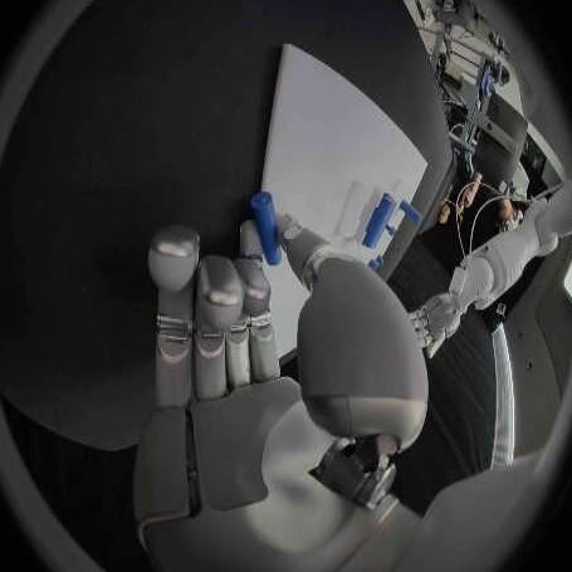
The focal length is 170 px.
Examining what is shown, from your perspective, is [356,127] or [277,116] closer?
[277,116]

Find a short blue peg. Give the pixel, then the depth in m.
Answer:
(267, 226), 0.119 m

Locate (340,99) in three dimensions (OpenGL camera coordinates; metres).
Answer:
(0.043, 0.114, -0.095)

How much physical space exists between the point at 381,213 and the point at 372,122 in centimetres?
8.7

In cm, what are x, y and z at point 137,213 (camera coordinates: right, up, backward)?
(-8.5, 3.3, -6.9)

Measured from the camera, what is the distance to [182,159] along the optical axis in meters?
0.070

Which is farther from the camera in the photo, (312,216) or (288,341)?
(288,341)

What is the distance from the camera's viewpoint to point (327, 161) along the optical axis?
0.413 ft

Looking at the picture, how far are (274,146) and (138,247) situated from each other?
0.334 ft

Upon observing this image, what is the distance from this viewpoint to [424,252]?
6.236ft

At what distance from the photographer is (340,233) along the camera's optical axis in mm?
200

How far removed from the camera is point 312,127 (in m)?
0.100

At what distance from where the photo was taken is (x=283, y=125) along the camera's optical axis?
0.289ft

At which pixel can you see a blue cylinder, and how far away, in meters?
(380, 219), 0.185 meters

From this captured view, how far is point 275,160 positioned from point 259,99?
34 millimetres

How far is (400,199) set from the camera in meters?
0.257

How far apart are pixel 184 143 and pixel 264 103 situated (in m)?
0.050

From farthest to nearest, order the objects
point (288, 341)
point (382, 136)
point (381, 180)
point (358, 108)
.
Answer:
point (288, 341)
point (381, 180)
point (382, 136)
point (358, 108)

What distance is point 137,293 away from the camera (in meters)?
0.095
